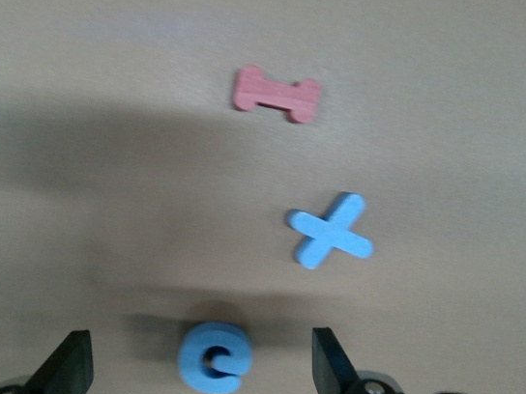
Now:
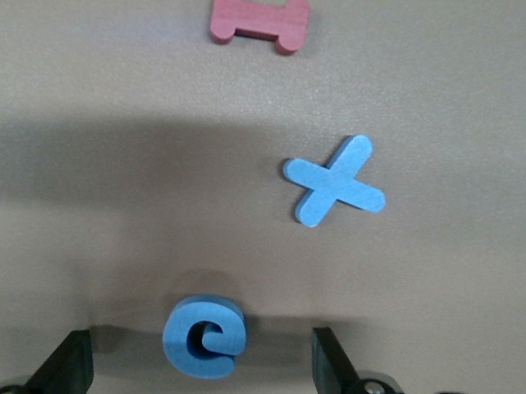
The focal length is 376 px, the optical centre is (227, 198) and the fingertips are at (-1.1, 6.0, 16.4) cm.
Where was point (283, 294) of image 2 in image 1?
[283, 322]
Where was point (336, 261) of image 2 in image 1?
[328, 296]
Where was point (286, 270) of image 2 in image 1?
[286, 302]
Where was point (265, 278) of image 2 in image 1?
[267, 308]
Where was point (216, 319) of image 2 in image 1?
[226, 344]
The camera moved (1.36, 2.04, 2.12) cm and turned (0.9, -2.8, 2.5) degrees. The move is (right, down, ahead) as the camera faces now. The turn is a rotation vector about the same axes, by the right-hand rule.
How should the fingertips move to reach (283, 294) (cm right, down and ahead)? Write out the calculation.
In image 1: (283, 322)
Lens distortion: small
Without the rotation = (283, 322) rotated by (-0.9, 2.8, -2.5) degrees = (308, 327)
Parallax in y = 327 - 294 = 33 px
Pixels from centre = 327 - 198 = 129 px
Depth = (focal length * move down - pixels from centre * move ahead) / parallax = (376 * 2.04 - 129 * 2.12) / 33 = (767.04 - 273.48) / 33 = 493.56 / 33 = 15.0 cm
Right of the camera = (x - centre x) * depth / focal length = (283 - 227) * 15.0 / 376 = 2.2 cm
Down from the camera = (y - centre y) * depth / focal length = (294 - 198) * 15.0 / 376 = 3.8 cm
From the fingertips = (right, down, depth) - fingertips = (2.2, 3.8, 15.0) - (-1.1, 6.0, 16.4) = (3.3, -2.2, -1.4) cm
Between the fingers? no
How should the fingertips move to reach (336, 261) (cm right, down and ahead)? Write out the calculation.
In image 1: (328, 296)
Lens distortion: small
Without the rotation = (328, 296) rotated by (-0.9, 2.8, -2.5) degrees = (353, 299)
Parallax in y = 299 - 261 = 38 px
Pixels from centre = 299 - 198 = 101 px
Depth = (focal length * move down - pixels from centre * move ahead) / parallax = (376 * 2.04 - 101 * 2.12) / 38 = (767.04 - 214.12) / 38 = 552.92 / 38 = 14.6 cm
Right of the camera = (x - centre x) * depth / focal length = (336 - 227) * 14.6 / 376 = 4.2 cm
Down from the camera = (y - centre y) * depth / focal length = (261 - 198) * 14.6 / 376 = 2.4 cm
From the fingertips = (right, down, depth) - fingertips = (4.2, 2.4, 14.6) - (-1.1, 6.0, 16.4) = (5.3, -3.6, -1.8) cm
Between the fingers? no
